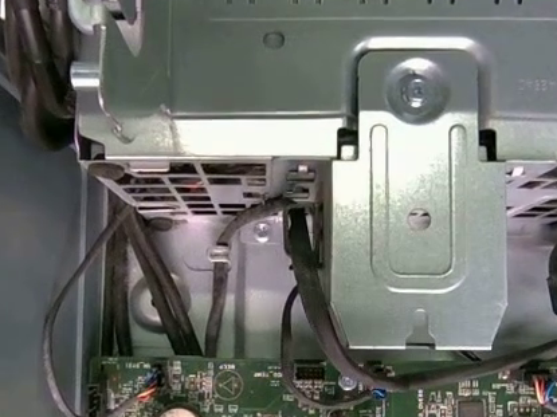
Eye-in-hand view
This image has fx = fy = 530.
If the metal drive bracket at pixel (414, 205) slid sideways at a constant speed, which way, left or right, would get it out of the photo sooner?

right

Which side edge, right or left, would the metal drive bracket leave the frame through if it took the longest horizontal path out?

left

